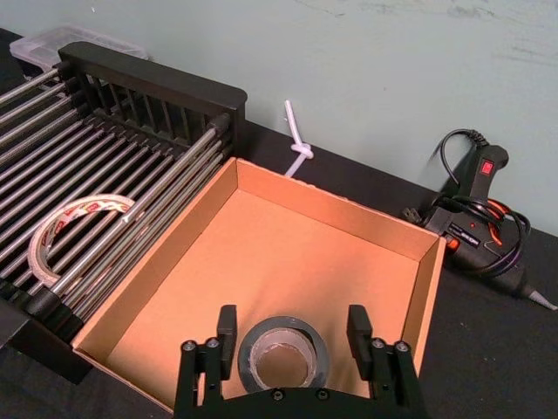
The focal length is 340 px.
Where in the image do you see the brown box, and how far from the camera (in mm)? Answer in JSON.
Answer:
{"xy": [289, 253], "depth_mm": 303}

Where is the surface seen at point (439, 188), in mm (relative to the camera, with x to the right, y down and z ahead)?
(170, -28, 366)

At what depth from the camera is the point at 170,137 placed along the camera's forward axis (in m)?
0.370

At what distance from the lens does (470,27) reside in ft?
0.846

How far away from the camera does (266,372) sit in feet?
0.791

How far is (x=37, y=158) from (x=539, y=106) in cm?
47.1

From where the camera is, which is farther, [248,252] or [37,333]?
[248,252]

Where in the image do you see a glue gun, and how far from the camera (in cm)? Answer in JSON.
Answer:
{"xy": [474, 219], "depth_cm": 28.3}

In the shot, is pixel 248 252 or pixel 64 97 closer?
pixel 248 252

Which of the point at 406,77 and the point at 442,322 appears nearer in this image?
the point at 442,322

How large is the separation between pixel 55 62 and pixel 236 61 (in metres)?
0.225

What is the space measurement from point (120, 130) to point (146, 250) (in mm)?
194

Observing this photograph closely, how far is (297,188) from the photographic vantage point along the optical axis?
0.311 m

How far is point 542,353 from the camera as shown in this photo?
0.257 meters

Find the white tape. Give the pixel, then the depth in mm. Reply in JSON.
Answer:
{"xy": [63, 221], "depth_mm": 296}

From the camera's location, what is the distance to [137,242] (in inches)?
9.75

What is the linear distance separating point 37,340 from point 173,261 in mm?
116

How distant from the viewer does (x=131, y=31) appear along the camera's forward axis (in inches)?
17.12

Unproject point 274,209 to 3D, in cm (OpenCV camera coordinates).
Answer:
(-0.7, -0.5, 33.6)

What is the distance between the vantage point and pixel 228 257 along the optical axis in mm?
298
